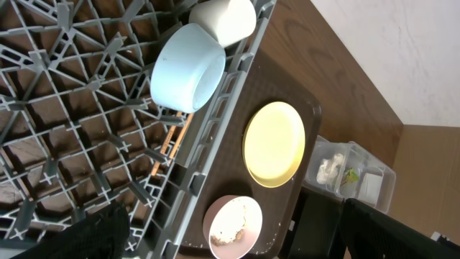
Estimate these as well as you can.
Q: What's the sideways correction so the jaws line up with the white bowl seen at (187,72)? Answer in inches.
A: 2 inches to the left, approximately.
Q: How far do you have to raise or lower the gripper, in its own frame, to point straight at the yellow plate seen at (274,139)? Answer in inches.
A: You'd move 7 inches down.
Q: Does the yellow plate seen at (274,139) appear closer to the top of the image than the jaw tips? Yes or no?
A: Yes.
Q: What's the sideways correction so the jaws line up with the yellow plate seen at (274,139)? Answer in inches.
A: 4 inches to the right, approximately.
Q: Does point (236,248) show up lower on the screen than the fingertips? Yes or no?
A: Yes.
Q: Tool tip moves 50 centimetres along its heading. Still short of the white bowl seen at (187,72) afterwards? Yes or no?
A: No
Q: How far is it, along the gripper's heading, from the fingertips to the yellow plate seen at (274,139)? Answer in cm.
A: 39 centimetres in the pointing direction.
